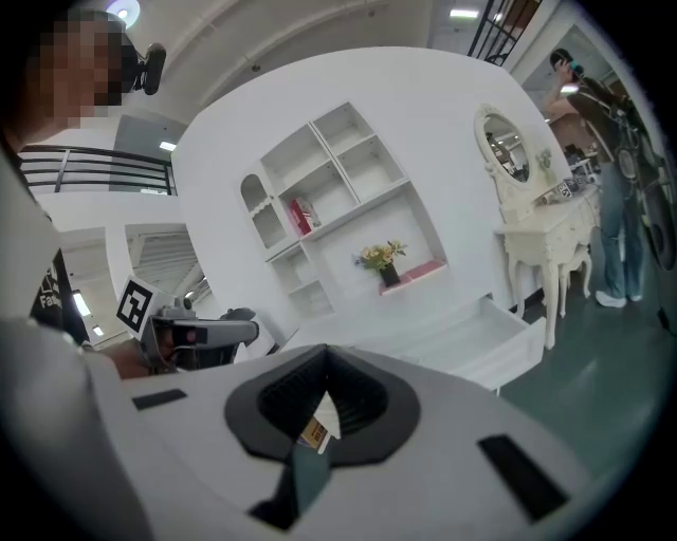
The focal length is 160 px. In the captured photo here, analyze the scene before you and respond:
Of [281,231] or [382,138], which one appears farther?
[281,231]

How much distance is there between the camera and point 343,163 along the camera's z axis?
889mm

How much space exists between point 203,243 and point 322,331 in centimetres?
168.5

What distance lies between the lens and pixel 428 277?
0.795 m

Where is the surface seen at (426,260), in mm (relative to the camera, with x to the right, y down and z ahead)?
(639, -66, 984)

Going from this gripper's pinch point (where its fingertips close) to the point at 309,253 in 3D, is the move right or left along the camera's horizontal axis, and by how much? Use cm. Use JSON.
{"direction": "left", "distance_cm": 13.2}

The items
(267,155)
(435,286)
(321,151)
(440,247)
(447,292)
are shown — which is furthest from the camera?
(321,151)

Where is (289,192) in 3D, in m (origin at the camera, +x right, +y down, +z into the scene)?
(-0.272, -0.497, 0.949)

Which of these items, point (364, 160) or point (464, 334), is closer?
point (464, 334)

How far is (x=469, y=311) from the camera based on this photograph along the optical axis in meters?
0.488

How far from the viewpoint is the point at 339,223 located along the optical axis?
101.4 centimetres

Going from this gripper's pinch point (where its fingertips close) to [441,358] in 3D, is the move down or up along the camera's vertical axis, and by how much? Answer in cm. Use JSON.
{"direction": "down", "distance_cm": 24.2}

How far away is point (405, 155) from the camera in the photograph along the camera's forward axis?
35.16 inches

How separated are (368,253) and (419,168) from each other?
71.2 centimetres

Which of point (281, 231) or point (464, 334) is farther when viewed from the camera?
point (281, 231)

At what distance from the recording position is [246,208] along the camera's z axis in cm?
98.7

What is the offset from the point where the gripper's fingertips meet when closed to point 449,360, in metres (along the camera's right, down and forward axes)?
(0.383, 0.238, 0.300)

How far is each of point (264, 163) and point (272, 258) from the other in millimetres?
684

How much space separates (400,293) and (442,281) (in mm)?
225

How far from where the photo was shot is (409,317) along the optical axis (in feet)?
1.837

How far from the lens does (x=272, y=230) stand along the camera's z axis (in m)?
1.005

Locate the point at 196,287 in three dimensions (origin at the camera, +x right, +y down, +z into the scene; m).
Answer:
(-4.327, 0.564, 4.203)

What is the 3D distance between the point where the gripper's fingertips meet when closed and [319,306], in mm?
1193

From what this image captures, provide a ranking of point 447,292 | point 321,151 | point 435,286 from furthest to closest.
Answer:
point 321,151 > point 435,286 > point 447,292

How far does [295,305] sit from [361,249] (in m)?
0.602

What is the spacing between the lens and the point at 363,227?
1070mm

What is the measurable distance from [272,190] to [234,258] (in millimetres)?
857
